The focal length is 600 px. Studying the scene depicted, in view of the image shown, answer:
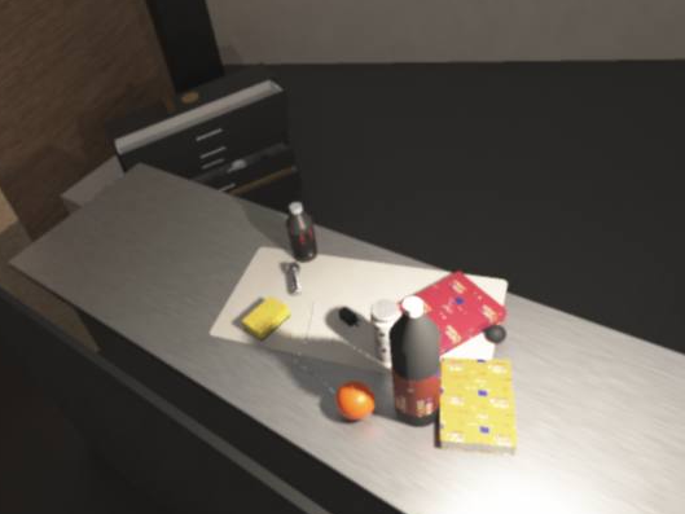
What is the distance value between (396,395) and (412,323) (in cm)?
20.6

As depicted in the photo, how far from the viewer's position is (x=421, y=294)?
1.41 meters

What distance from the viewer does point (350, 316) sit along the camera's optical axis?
1387 millimetres

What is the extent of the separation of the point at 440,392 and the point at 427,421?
0.06 m

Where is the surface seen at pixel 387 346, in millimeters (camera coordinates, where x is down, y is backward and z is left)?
(187, -1275, -92)

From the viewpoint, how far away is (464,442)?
1.14 metres

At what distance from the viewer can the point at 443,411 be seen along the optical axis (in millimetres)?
1188

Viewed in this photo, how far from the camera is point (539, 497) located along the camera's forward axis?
108.4 cm

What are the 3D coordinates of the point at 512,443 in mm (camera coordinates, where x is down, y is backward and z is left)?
(337, -1129, -301)

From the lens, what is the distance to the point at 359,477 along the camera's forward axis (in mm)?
1135

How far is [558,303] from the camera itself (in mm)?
2591

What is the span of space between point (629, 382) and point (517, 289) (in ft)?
4.75

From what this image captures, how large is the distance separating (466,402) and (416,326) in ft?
0.86

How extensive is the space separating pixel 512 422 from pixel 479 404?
65 mm

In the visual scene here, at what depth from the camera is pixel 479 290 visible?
140.2 centimetres

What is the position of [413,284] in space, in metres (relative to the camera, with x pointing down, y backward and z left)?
(0.067, -1.483, -0.167)

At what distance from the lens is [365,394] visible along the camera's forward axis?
3.910 ft
